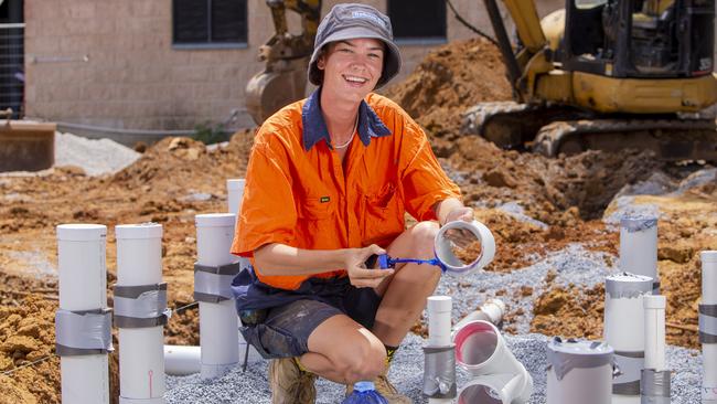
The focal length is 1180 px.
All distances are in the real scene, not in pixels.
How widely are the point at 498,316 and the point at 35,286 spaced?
2846 millimetres

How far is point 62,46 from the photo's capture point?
19.3 metres

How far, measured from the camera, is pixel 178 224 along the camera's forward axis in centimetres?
1012

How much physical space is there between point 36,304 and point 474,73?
39.3 feet

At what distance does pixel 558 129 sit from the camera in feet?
40.9

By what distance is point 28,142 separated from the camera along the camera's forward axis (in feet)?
49.8

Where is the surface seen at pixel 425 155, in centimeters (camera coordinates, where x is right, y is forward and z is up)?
(24, 418, 17)

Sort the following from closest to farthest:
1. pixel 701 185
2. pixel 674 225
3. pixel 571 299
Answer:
pixel 571 299
pixel 674 225
pixel 701 185

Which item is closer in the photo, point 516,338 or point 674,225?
point 516,338

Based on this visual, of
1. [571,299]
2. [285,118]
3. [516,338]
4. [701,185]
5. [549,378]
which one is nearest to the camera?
[549,378]

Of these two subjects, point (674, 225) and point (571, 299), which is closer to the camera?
point (571, 299)

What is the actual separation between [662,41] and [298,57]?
374 centimetres

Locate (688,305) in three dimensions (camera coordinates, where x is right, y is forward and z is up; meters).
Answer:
(1.72, 6.16, -0.54)

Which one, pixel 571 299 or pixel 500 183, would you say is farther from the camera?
pixel 500 183

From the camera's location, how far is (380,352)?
386 cm

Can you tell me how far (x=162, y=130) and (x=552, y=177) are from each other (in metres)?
9.18

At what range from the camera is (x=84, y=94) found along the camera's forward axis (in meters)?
19.4

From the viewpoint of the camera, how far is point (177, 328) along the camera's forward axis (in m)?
5.98

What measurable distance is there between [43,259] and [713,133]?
7941 millimetres

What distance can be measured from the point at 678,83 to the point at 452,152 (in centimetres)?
244

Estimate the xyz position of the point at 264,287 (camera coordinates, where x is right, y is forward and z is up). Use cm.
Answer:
(-32, 406, -29)

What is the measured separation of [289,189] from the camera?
12.6ft

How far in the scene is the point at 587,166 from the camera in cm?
1156
